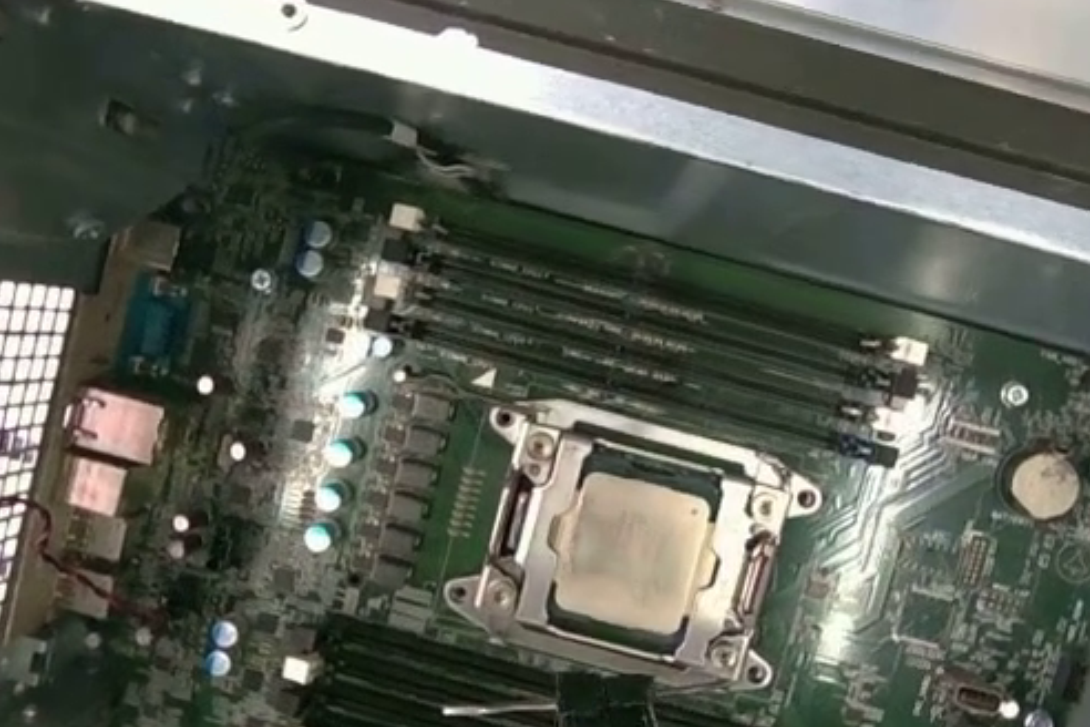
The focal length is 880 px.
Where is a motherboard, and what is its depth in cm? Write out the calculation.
Location: (430, 446)
Edge pixels: (66, 504), (1083, 669)
Apparent size = sqrt((1083 - 66)**2 + (669 - 504)**2) = 1030 px
Physical size ~ 29.9 cm
Distance = focal length * physical size / apparent size = 880 * 29.9 / 1030 = 25.5 cm
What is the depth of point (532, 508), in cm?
26.0
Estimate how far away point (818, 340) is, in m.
0.261
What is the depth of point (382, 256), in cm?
24.8
